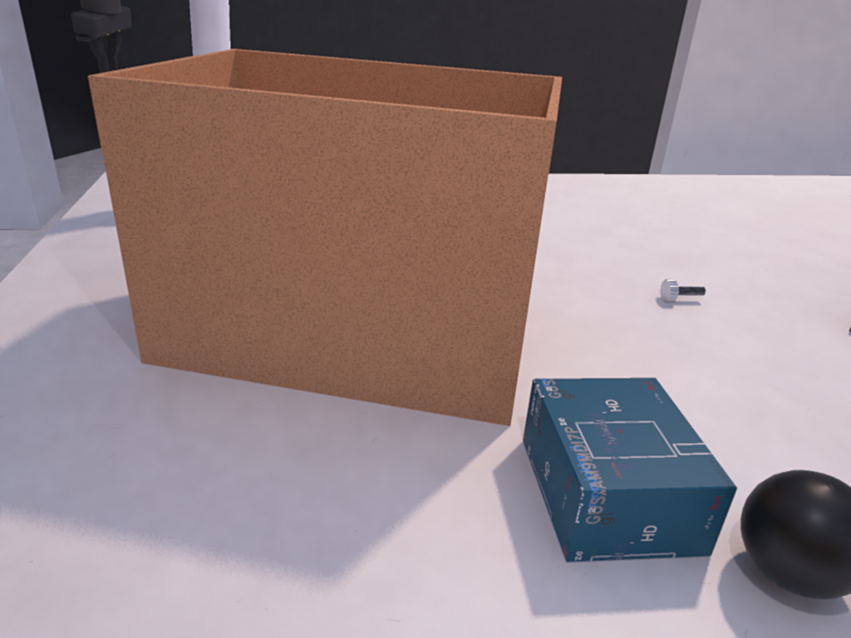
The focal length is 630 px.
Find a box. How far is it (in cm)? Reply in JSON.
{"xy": [623, 470], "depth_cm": 35.1}
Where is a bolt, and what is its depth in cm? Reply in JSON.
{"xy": [673, 291], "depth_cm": 65.6}
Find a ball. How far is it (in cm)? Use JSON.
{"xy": [801, 532], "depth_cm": 32.0}
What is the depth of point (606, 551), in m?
0.359
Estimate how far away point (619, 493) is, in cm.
33.8
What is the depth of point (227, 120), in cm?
40.4
